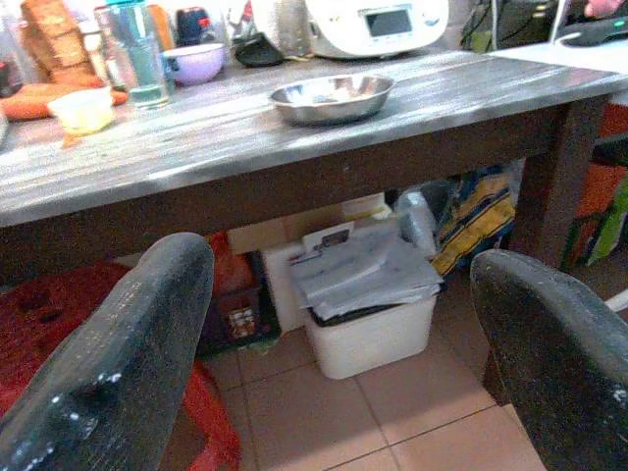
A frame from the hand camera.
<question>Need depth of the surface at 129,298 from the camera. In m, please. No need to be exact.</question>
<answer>approximately 0.07m</answer>
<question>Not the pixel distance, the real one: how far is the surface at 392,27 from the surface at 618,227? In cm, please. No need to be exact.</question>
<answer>approximately 95cm</answer>
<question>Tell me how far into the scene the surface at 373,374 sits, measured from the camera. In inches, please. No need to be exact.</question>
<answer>approximately 40in</answer>
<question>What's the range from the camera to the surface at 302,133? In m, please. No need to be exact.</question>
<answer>approximately 0.44m</answer>
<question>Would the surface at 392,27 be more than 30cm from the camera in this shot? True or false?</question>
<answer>true</answer>
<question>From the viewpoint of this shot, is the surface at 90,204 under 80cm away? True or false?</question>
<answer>true</answer>
